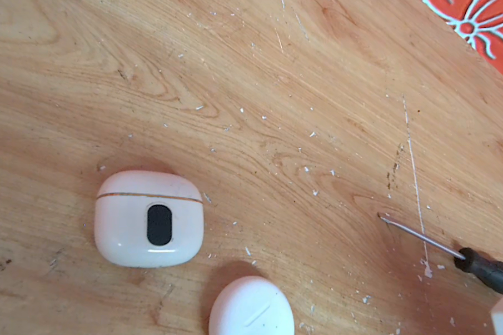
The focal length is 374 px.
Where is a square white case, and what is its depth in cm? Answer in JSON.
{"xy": [148, 219], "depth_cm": 18.1}
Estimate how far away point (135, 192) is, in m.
0.182
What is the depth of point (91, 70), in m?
0.215
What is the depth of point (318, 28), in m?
0.355
